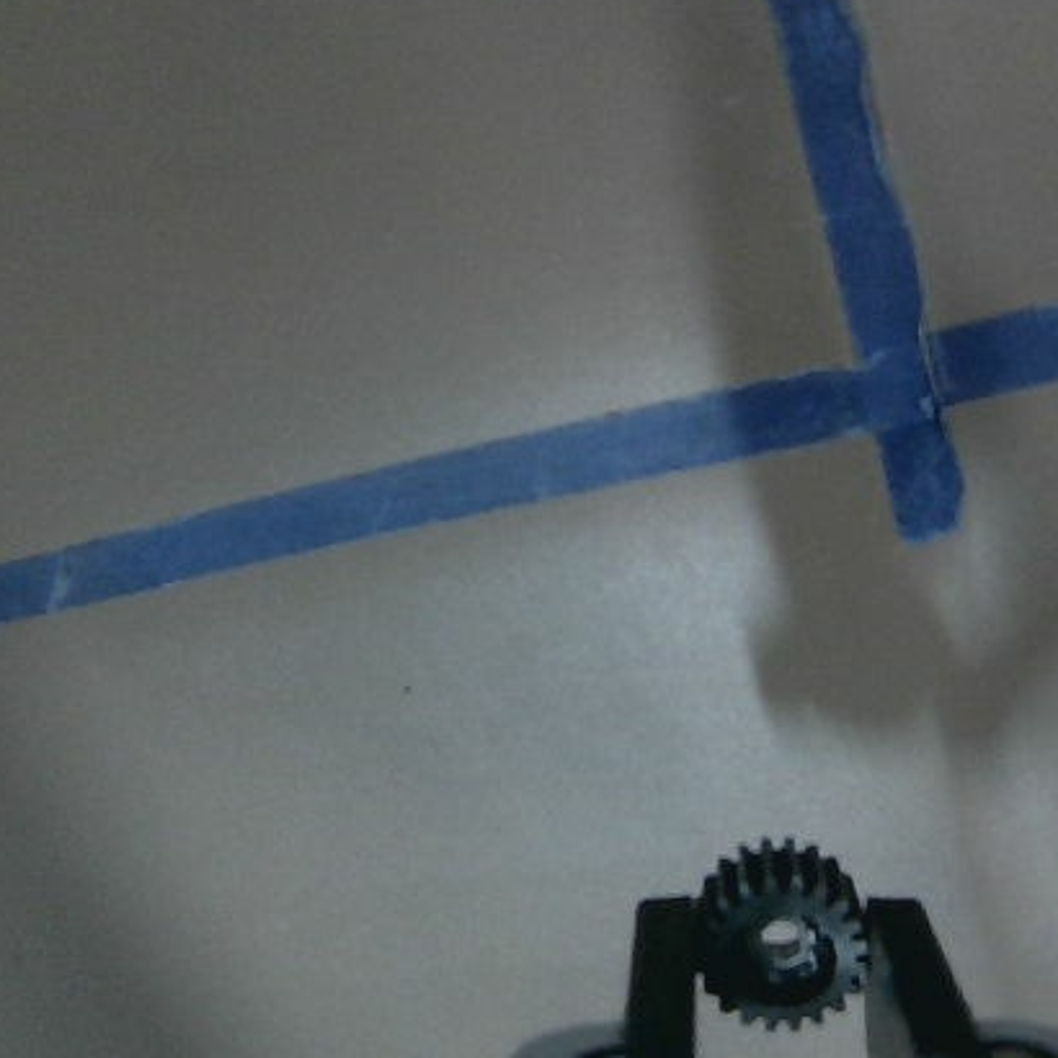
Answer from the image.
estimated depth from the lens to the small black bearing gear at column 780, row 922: 0.150 m.
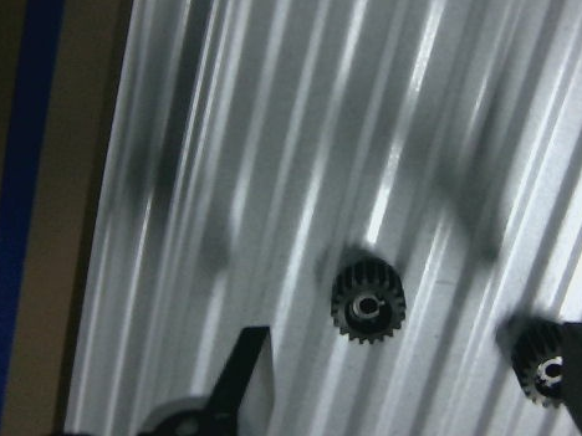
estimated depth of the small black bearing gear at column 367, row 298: 0.168 m.
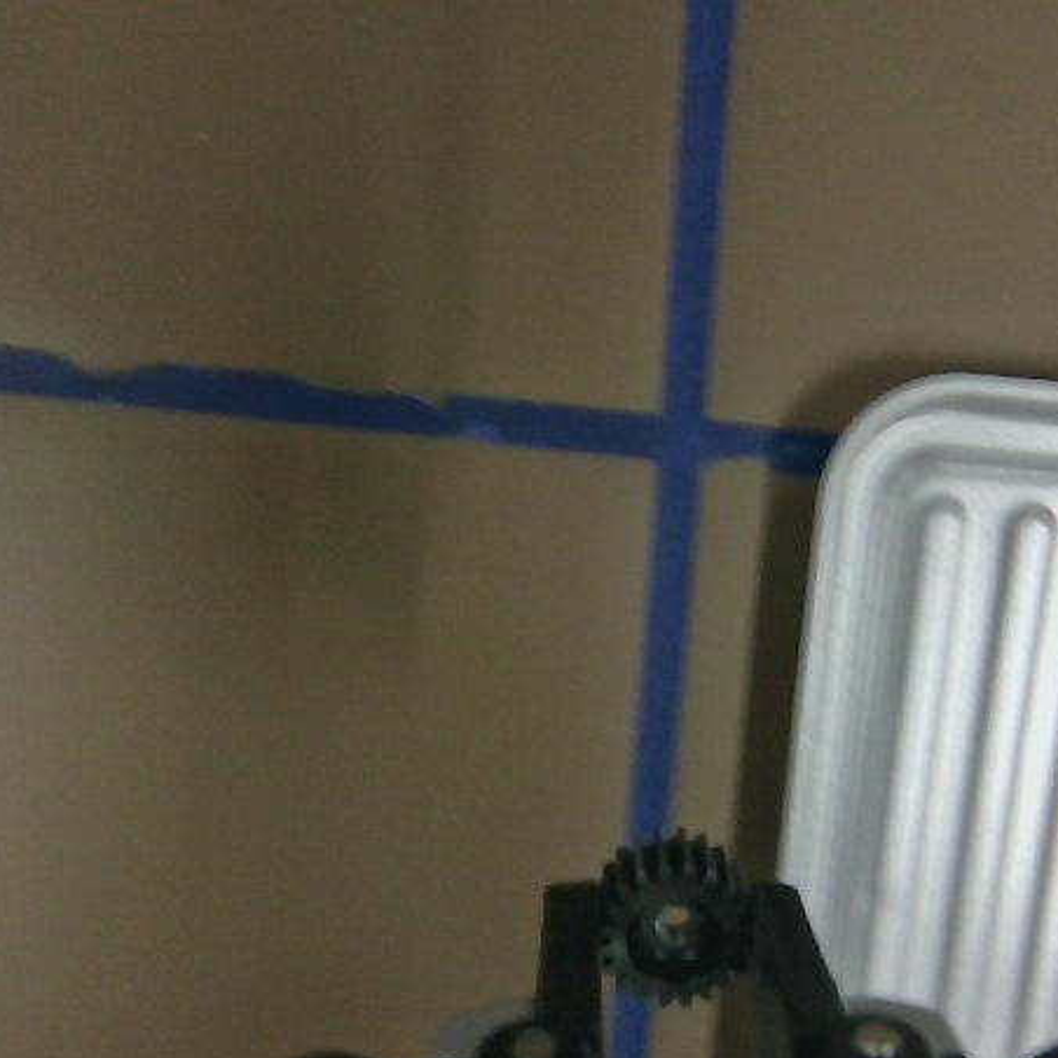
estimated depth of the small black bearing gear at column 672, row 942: 0.152 m.
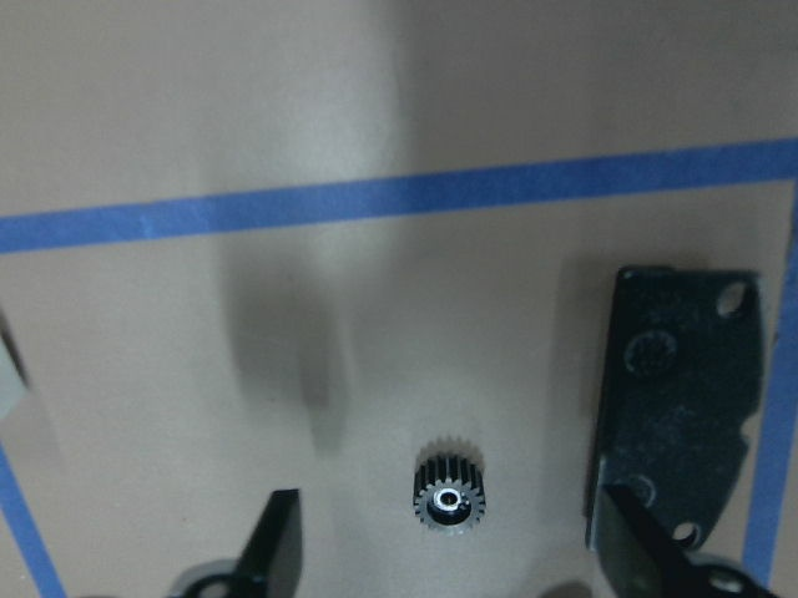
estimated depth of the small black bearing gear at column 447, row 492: 0.175 m.
